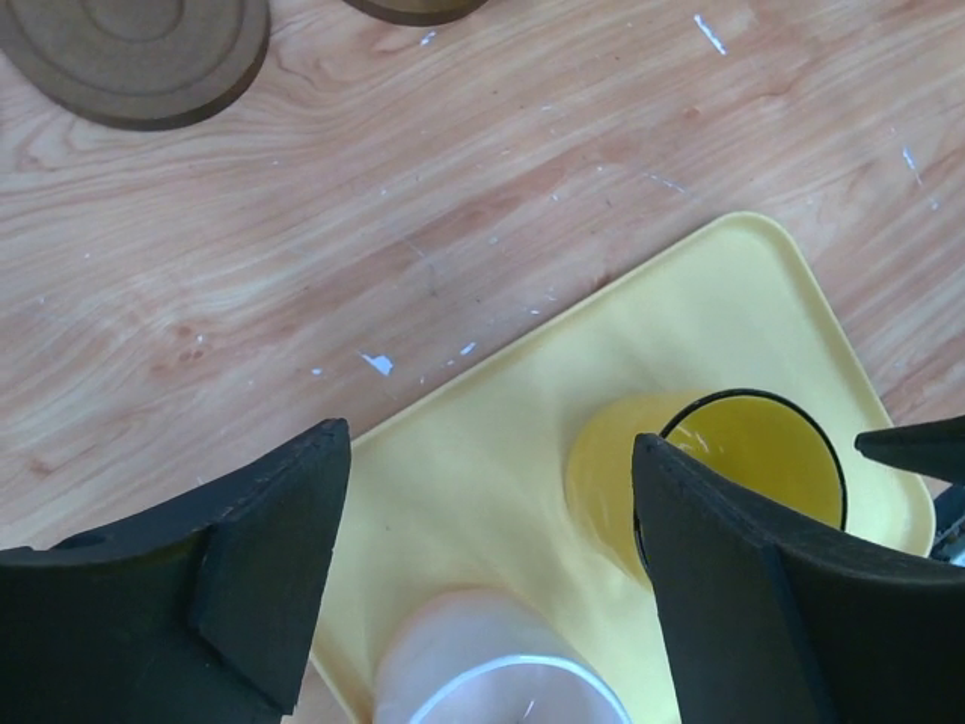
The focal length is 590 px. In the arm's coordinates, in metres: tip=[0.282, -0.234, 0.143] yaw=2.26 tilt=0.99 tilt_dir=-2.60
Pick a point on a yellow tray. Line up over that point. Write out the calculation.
Yellow tray: at (454, 504)
Spot straight below the gripper: (434, 434)
Offset right in the picture: about 0.010 m
Offset up in the picture: about -0.032 m
Picture right, in the arm's axes = (cos(yaw), sin(yaw)) = (cos(2.26), sin(2.26)) = (-0.636, 0.772)
Picture up, in the arm's axes = (-sin(yaw), cos(yaw)) = (-0.772, -0.636)
Move = offset right * picture right + offset up * picture up = 0.010 * (-0.636, 0.772) + (-0.032) * (-0.772, -0.636) = (0.018, 0.028) m
New position = tip + move = (0.282, -0.234) + (0.018, 0.028) = (0.300, -0.206) m
Length of the move = sqrt(0.018^2 + 0.028^2) = 0.033 m
Lined up to begin with (within 0.02 m)? 0.033 >= 0.02, so no
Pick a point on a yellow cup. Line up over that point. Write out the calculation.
Yellow cup: at (751, 436)
Spot straight below the gripper: (434, 434)
Offset right in the picture: about 0.136 m
Offset up in the picture: about 0.002 m
Picture right, in the arm's axes = (cos(yaw), sin(yaw)) = (cos(2.26), sin(2.26)) = (-0.636, 0.772)
Picture up, in the arm's axes = (-sin(yaw), cos(yaw)) = (-0.772, -0.636)
Move = offset right * picture right + offset up * picture up = 0.136 * (-0.636, 0.772) + 0.002 * (-0.772, -0.636) = (-0.088, 0.104) m
New position = tip + move = (0.282, -0.234) + (-0.088, 0.104) = (0.194, -0.130) m
Length of the move = sqrt((-0.088)^2 + 0.104^2) = 0.136 m
Lined up to begin with (within 0.02 m)? 0.136 >= 0.02, so no
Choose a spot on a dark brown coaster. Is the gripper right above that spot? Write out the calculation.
Dark brown coaster: at (131, 64)
Spot straight below the gripper: (434, 434)
Offset right in the picture: about -0.134 m
Offset up in the picture: about 0.152 m
Picture right, in the arm's axes = (cos(yaw), sin(yaw)) = (cos(2.26), sin(2.26)) = (-0.636, 0.772)
Picture up, in the arm's axes = (-sin(yaw), cos(yaw)) = (-0.772, -0.636)
Move = offset right * picture right + offset up * picture up = -0.134 * (-0.636, 0.772) + 0.152 * (-0.772, -0.636) = (-0.032, -0.200) m
New position = tip + move = (0.282, -0.234) + (-0.032, -0.200) = (0.250, -0.434) m
Length of the move = sqrt((-0.032)^2 + (-0.200)^2) = 0.203 m
Lined up (within 0.02 m)? 0.203 >= 0.02, so no
